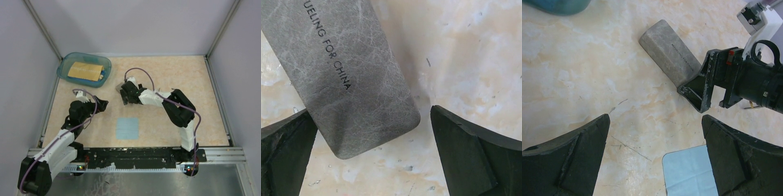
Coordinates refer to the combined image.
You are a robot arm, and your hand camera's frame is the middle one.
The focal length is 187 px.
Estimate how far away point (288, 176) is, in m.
0.097
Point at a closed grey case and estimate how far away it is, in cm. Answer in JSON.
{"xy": [347, 63], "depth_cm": 11.4}
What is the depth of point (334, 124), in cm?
12.0
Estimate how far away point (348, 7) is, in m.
0.108
